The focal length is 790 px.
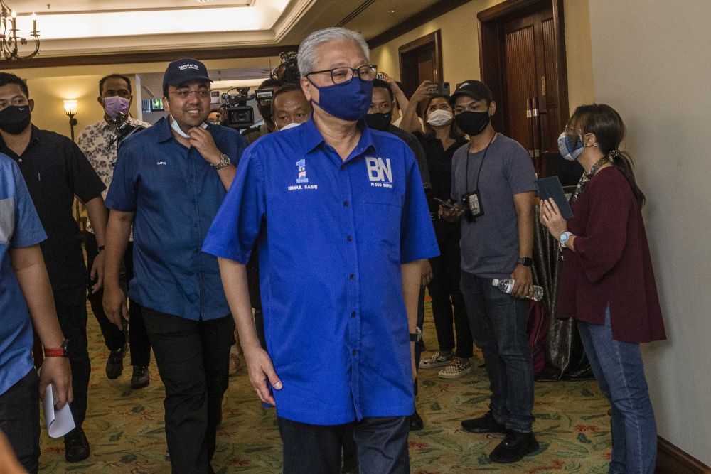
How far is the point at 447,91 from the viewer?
16.3ft

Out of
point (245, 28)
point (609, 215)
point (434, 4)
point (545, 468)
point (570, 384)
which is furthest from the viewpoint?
point (245, 28)

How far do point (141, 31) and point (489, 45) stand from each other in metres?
6.07

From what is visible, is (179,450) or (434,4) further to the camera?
(434,4)

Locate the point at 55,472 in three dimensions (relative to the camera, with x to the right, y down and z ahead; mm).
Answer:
(-1309, 1029, 3439)

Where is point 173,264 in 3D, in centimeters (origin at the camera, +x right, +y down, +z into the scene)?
(-66, 10, 288)

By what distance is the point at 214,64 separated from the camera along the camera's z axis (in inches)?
484

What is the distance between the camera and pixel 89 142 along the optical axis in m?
4.71

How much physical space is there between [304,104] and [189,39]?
9020 mm

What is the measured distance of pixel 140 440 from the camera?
3824 millimetres

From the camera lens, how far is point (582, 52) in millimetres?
6148

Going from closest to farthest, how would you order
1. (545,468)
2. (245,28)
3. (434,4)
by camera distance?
(545,468)
(434,4)
(245,28)

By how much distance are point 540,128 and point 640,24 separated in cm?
427

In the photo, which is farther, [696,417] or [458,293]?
[458,293]

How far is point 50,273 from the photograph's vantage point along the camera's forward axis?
3.42 meters

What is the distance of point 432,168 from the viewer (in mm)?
4750

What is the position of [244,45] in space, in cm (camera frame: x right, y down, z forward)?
(-170, -294, 1212)

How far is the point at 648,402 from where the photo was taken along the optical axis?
266 cm

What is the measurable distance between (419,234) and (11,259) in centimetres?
108

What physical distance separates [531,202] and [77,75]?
11.1 metres

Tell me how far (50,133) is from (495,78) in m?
5.17

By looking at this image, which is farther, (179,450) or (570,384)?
(570,384)

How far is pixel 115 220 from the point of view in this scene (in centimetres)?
298
